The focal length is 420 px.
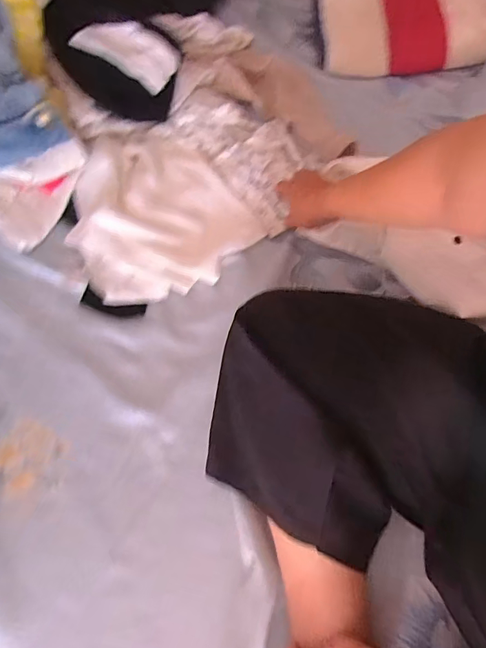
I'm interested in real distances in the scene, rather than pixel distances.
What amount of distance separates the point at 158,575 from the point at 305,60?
85.5 cm

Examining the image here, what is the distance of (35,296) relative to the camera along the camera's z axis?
2.123 feet

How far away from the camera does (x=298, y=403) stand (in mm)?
406

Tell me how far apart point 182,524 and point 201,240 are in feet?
1.261

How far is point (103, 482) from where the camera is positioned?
54.9 centimetres

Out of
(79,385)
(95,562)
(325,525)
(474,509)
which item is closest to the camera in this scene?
(474,509)

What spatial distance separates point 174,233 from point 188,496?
365mm

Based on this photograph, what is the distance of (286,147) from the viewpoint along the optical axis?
69.0 cm

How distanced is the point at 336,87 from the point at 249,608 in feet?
2.612

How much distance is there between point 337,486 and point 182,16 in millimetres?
826

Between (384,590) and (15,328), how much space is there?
1.902 ft

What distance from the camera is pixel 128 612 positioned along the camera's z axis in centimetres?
50.0

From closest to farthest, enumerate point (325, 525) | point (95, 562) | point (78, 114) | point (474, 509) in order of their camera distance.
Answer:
1. point (474, 509)
2. point (325, 525)
3. point (95, 562)
4. point (78, 114)

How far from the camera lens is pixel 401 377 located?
41.6 centimetres

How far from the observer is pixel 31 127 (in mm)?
595

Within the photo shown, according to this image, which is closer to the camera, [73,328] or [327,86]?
[73,328]

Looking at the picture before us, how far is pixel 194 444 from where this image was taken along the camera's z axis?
54.5 cm

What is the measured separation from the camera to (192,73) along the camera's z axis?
707mm

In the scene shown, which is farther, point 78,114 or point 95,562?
point 78,114

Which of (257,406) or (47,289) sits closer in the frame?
(257,406)

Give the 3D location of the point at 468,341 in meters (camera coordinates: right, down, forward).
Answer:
(0.246, 0.019, 0.443)

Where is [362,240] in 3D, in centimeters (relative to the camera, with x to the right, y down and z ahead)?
(16.9, -11.9, 57.9)

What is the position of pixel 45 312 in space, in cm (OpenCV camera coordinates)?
(-28.1, -1.8, 63.4)
